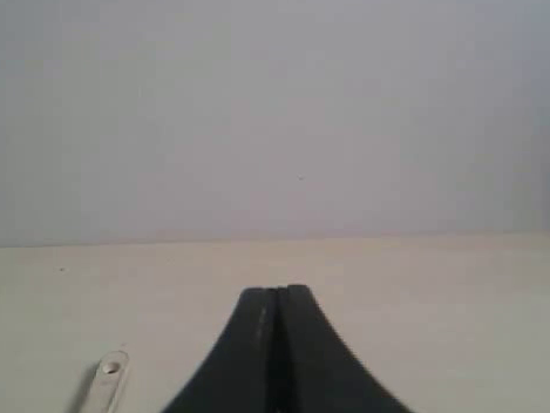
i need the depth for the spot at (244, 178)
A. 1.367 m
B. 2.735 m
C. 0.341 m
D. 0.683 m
D
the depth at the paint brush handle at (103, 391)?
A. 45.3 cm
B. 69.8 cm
A
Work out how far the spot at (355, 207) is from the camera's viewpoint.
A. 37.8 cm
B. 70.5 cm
B
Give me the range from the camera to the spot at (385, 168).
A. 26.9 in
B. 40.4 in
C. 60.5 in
A
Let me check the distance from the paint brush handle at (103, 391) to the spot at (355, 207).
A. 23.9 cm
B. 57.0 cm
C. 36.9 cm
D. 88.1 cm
C
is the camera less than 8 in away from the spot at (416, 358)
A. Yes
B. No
B
